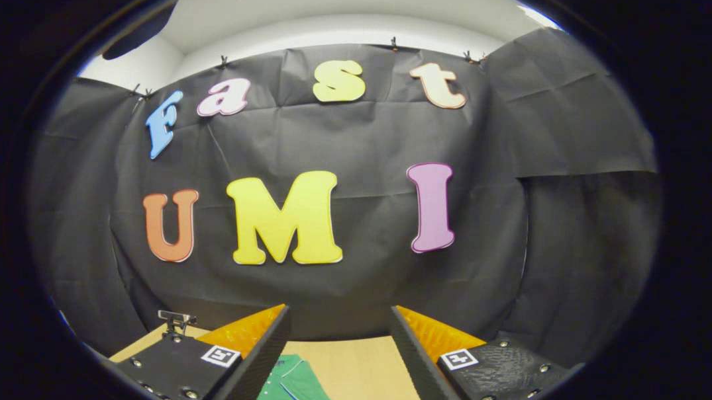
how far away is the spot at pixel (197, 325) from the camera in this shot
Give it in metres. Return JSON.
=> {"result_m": 0.513}
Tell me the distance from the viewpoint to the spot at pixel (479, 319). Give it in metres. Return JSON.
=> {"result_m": 0.634}
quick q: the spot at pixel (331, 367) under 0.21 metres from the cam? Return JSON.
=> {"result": false}
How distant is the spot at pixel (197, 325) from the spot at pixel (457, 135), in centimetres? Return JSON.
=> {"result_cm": 131.1}
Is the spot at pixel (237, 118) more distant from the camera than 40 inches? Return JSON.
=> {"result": false}
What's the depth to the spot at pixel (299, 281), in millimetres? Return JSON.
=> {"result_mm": 588}
